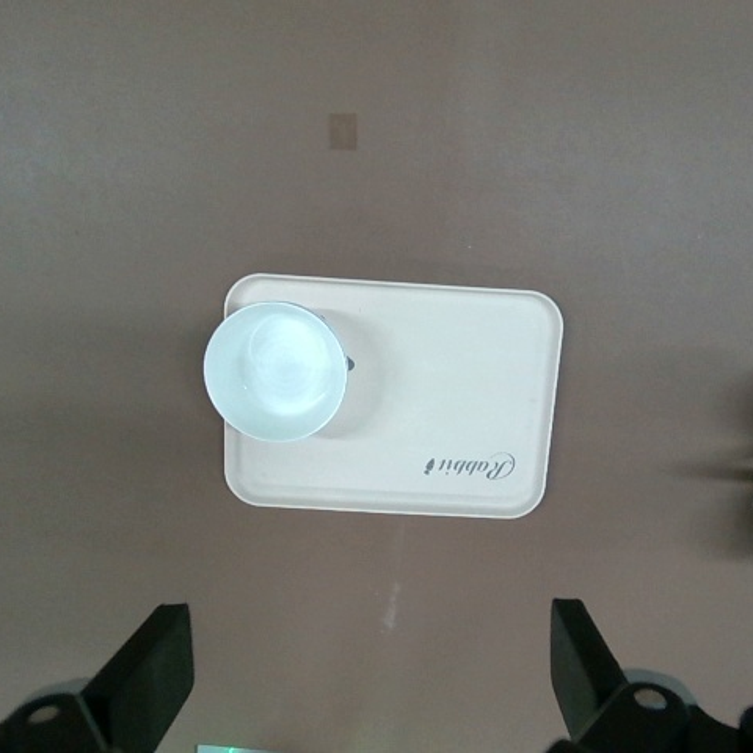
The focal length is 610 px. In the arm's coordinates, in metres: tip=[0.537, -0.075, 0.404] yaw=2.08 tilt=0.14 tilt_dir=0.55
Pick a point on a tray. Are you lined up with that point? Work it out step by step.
Tray: pixel (455, 392)
Where the gripper would land: (398, 351)
Error right in the image ≈ 0.052 m
Error up in the image ≈ -0.040 m
Image right, in the arm's axes = (cos(yaw), sin(yaw)) = (cos(2.08), sin(2.08)) = (-0.487, 0.873)
Image up, in the arm's axes = (-sin(yaw), cos(yaw)) = (-0.873, -0.487)
Move = error right × image right + error up × image up = 0.052 × (-0.487, 0.873) + (-0.040) × (-0.873, -0.487) = (0.010, 0.065) m
Target = tip + move = (0.537, -0.075) + (0.010, 0.065) = (0.547, -0.010) m
Distance to move = √(0.010² + 0.065²) = 0.066 m
Lined up (within 0.02 m)? 0.066 ≥ 0.02, so no
